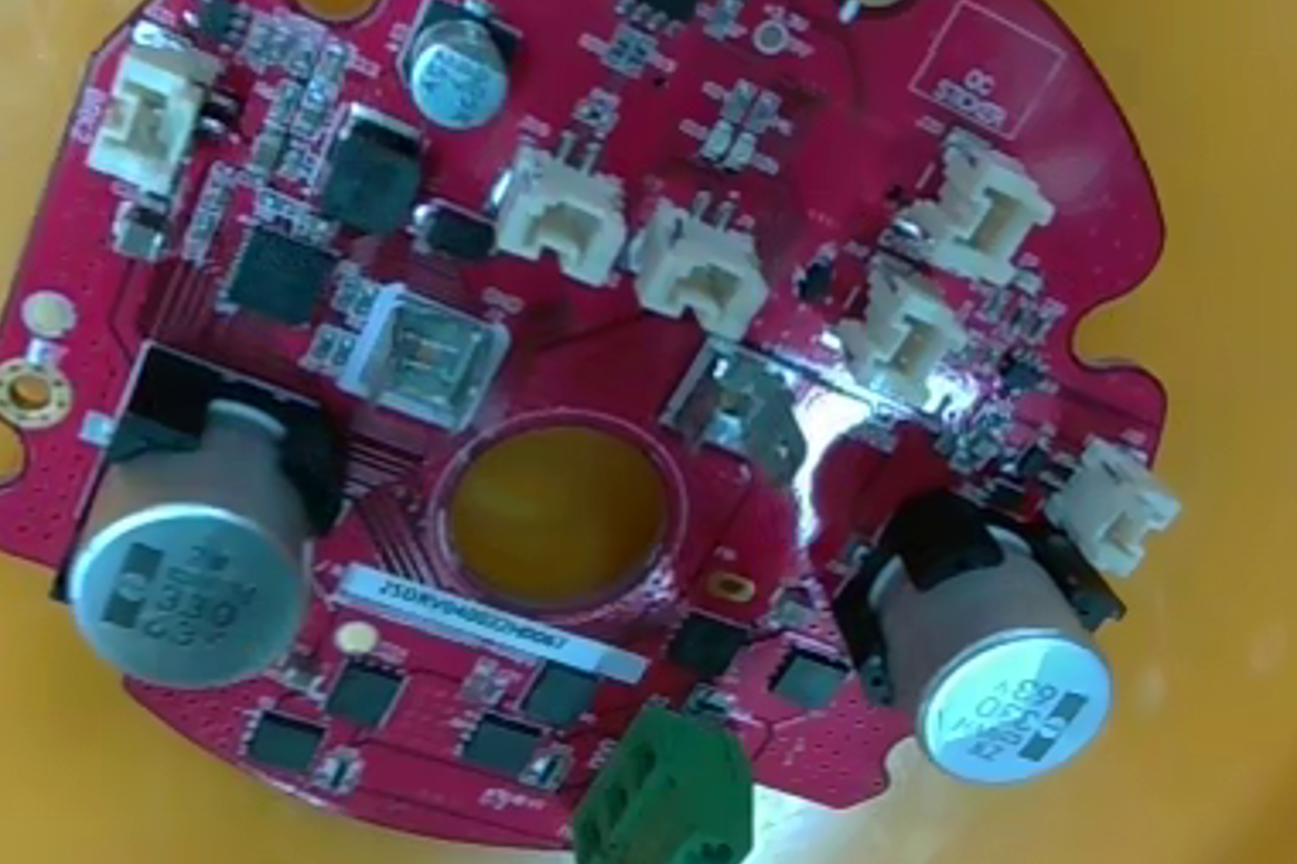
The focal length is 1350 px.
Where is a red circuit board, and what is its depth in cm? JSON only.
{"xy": [783, 110], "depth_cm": 9.8}
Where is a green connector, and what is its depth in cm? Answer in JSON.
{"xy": [670, 814], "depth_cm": 11.3}
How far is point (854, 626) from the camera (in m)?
0.115
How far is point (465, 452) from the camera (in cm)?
10.8
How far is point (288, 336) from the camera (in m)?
0.101
